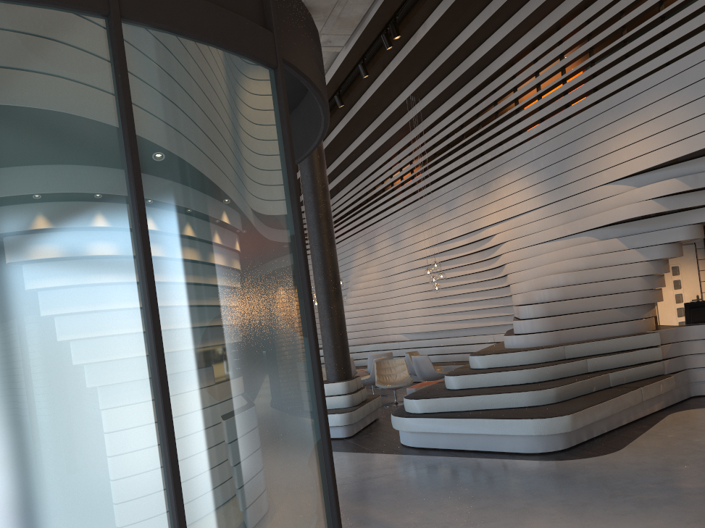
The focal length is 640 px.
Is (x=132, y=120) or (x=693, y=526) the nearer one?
(x=132, y=120)

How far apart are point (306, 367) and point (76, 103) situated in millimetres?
1034

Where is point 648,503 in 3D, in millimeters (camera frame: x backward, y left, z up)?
(-4300, -2044, -1650)

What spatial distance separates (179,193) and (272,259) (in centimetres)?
38

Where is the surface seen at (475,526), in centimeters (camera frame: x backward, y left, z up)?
(-426, -85, -180)

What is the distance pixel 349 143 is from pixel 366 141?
30.2 inches

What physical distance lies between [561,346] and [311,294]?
6.11 m

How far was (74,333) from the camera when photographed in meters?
1.57

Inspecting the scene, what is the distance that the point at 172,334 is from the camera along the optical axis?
5.65ft

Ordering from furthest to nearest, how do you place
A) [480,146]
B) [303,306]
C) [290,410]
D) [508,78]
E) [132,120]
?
[480,146] > [508,78] > [303,306] > [290,410] > [132,120]

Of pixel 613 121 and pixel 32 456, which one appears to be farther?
pixel 613 121

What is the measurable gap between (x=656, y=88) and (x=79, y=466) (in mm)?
7864

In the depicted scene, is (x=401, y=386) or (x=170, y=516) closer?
(x=170, y=516)

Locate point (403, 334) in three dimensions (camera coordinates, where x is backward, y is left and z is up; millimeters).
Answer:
(-15356, -1225, -1717)

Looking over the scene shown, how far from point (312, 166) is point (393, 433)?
383 cm

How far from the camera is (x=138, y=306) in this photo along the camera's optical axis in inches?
65.8

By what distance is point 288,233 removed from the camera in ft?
7.07

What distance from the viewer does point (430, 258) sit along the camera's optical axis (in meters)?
13.7

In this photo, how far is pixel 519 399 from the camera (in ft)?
22.0

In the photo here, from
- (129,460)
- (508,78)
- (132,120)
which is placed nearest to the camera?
(129,460)

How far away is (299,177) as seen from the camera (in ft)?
60.5

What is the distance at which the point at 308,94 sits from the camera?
342 centimetres

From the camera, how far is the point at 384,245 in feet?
52.4
